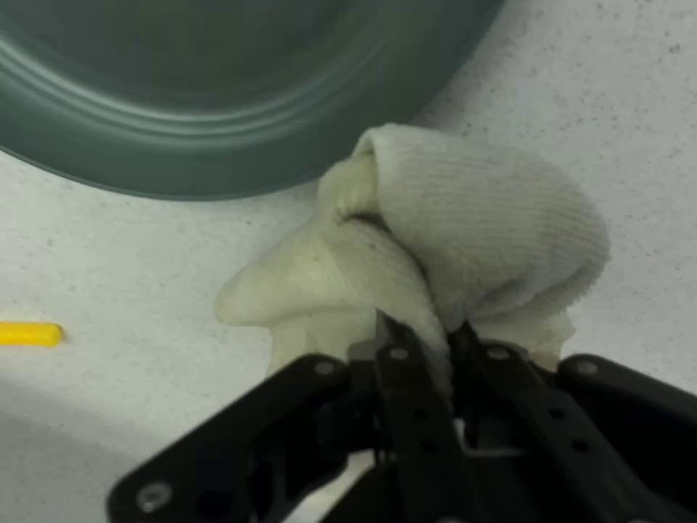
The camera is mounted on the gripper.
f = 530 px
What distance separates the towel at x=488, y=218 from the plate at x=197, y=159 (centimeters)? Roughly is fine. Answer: ~14 centimeters.
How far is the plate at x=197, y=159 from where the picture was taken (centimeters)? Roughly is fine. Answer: ~23 centimeters.
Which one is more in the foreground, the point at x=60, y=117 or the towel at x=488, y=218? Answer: The towel at x=488, y=218.
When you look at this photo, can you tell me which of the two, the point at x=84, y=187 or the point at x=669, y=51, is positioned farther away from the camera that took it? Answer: The point at x=84, y=187.
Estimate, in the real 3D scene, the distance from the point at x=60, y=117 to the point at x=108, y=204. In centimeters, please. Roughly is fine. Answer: ~6 centimeters.
